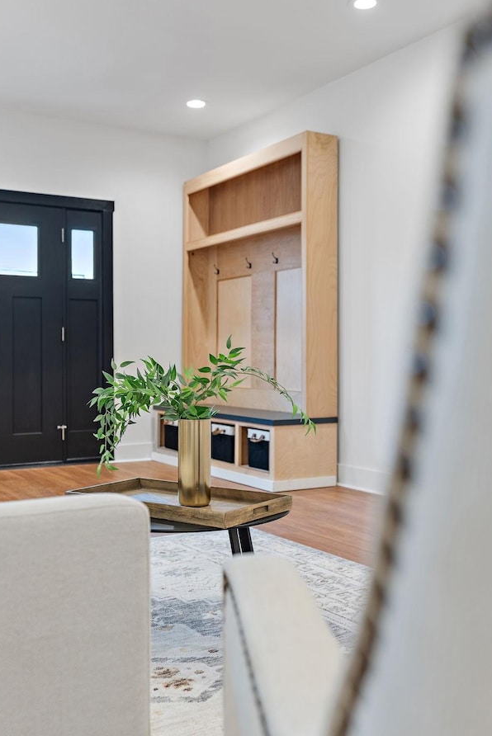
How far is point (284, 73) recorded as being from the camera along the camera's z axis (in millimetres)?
5049

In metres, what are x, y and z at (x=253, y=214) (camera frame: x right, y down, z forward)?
(0.06, -1.22, 5.98)

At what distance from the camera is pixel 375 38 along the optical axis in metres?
4.46

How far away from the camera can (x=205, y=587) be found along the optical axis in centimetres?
264

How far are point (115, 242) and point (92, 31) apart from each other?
206 centimetres

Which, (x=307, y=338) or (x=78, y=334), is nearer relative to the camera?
(x=307, y=338)

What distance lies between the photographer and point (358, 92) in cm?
491

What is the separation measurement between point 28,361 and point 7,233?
1.01 meters

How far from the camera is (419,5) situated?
4042mm

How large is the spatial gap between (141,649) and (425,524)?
84 cm

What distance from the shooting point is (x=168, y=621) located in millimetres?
2277

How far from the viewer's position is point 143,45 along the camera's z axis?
183 inches

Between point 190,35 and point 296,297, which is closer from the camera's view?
point 190,35

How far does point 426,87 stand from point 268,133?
5.58ft

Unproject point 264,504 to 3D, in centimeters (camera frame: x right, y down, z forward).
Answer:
(5, 40, 220)

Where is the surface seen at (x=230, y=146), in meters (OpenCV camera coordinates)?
(-0.13, -1.88, 6.36)

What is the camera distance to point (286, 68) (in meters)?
4.96

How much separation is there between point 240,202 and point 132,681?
542 centimetres

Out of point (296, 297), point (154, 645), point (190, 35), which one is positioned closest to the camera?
point (154, 645)

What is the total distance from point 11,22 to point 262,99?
1909 mm

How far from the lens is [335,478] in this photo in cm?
497

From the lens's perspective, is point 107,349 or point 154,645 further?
point 107,349

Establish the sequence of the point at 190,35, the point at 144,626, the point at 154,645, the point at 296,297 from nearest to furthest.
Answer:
the point at 144,626, the point at 154,645, the point at 190,35, the point at 296,297
